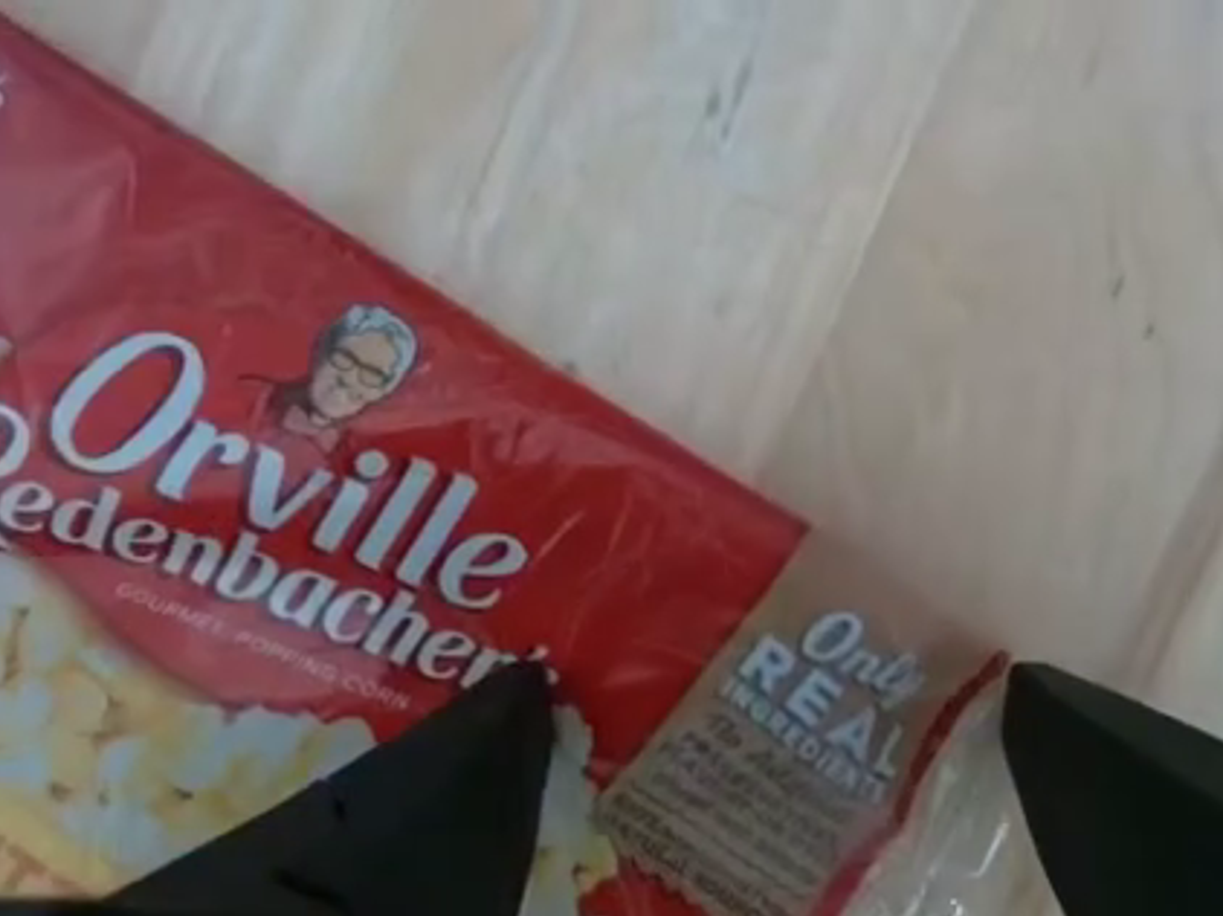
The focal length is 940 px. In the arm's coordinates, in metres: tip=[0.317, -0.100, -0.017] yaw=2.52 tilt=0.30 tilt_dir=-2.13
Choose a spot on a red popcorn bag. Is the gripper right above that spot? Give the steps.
Red popcorn bag: at (273, 581)
Where the gripper would land: (773, 695)
Gap right in the picture ≈ -0.055 m
Gap up in the picture ≈ 0.015 m
Picture right, in the arm's axes = (cos(yaw), sin(yaw)) = (cos(2.52), sin(2.52)) = (-0.813, 0.582)
Picture up, in the arm's axes = (-sin(yaw), cos(yaw)) = (-0.582, -0.813)
Move = gap right * picture right + gap up * picture up = -0.055 * (-0.813, 0.582) + 0.015 * (-0.582, -0.813) = (0.036, -0.044) m
Goal = tip + move = (0.317, -0.100) + (0.036, -0.044) = (0.353, -0.144) m
Length of the move = sqrt(0.036^2 + (-0.044)^2) = 0.057 m
Lined up (within 0.02 m)? 0.057 >= 0.02, so no
